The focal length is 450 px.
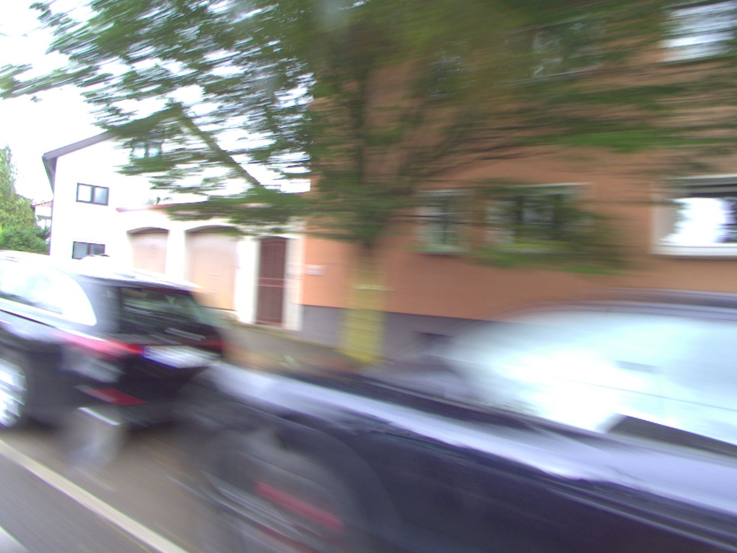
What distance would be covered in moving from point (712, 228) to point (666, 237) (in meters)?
4.01

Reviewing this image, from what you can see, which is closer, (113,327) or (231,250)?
(113,327)

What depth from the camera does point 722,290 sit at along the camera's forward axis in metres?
6.80

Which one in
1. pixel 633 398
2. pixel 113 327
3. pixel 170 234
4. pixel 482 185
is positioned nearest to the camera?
pixel 633 398

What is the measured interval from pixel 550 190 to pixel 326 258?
5.88 metres

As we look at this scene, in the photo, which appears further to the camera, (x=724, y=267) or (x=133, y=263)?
(x=133, y=263)

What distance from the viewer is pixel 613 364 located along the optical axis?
1659 mm

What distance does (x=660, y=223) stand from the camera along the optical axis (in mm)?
7187

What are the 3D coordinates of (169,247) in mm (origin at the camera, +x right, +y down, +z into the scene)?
(-5964, -841, 13416)

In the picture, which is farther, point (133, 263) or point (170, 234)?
point (133, 263)

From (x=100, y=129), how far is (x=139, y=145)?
1.68 feet

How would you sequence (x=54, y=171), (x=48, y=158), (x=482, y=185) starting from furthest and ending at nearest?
(x=54, y=171), (x=48, y=158), (x=482, y=185)

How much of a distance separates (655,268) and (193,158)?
7.23m

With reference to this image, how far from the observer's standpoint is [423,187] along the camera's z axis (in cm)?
541

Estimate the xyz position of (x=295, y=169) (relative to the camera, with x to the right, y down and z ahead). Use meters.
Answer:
(-0.89, -1.24, 5.50)

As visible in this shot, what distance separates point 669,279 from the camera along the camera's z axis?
7.09 meters

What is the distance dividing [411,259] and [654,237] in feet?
13.2

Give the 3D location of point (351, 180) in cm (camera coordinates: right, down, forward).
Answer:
(-24, -121, 600)

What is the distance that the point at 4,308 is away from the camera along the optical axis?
399cm

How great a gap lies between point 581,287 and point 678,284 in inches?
51.5

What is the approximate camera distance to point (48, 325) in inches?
138

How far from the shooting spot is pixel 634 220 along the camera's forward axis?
7.34 m

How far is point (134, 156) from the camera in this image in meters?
5.75
